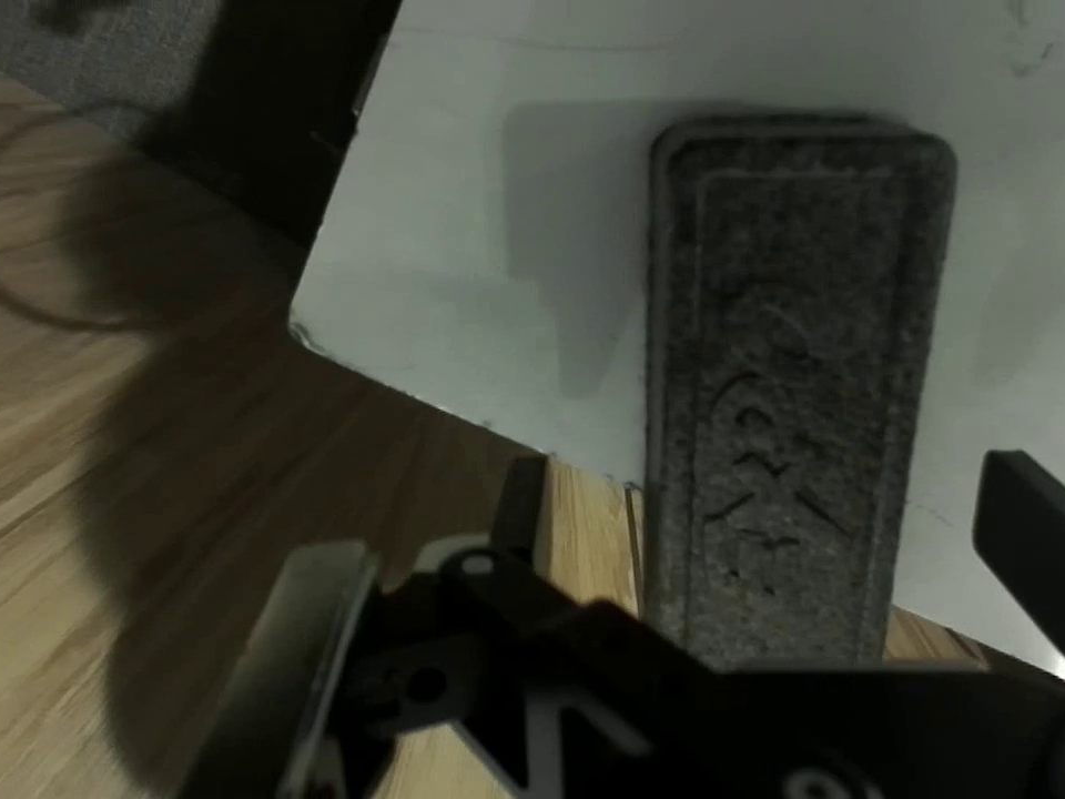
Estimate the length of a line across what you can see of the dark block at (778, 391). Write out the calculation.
True size ≈ 4.9 cm
Endpoints: (649, 389), (918, 394)
Apparent size = sqrt((918 - 649)^2 + (394 - 389)^2) = 269 px
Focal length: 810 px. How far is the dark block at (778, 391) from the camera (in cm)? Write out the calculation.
Depth = focal length * true size / apparent size = 810 * 4.9 / 269 = 14.8 cm
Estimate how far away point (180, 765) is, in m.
0.38
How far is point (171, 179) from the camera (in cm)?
102.2
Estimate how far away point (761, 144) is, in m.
0.13
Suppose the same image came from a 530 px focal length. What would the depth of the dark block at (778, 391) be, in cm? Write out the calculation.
Depth = focal length * true size / apparent size = 530 * 4.9 / 269 = 9.7 cm
